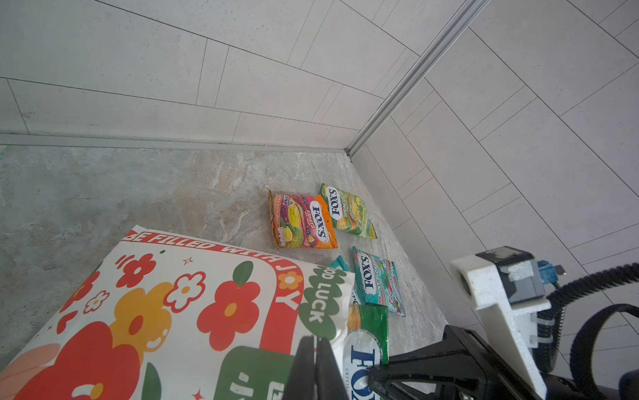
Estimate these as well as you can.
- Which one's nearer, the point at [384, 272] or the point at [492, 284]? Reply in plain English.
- Of the point at [384, 272] and the point at [492, 284], nearest the camera position is the point at [492, 284].
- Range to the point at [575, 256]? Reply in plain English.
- The z-distance from the camera to the point at [575, 256] is 0.522 meters.
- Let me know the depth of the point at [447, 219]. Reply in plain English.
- The camera sees the point at [447, 219] at a depth of 0.701 meters.
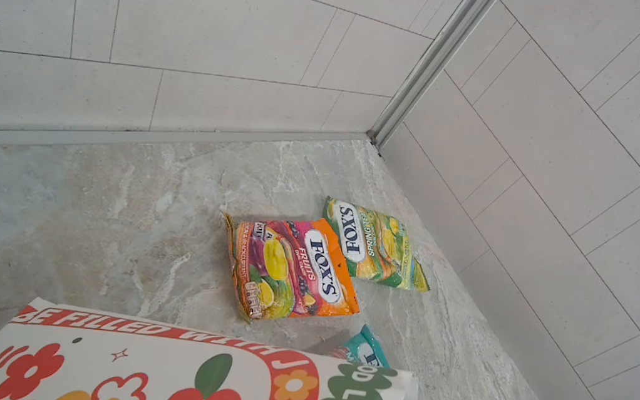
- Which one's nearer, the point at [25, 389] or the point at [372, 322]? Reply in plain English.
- Of the point at [25, 389] and the point at [372, 322], nearest the camera position is the point at [25, 389].
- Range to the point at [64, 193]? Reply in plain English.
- The z-distance from the camera to the point at [64, 193] is 0.465 meters.
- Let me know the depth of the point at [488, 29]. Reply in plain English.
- The camera sees the point at [488, 29] at a depth of 0.745 meters.
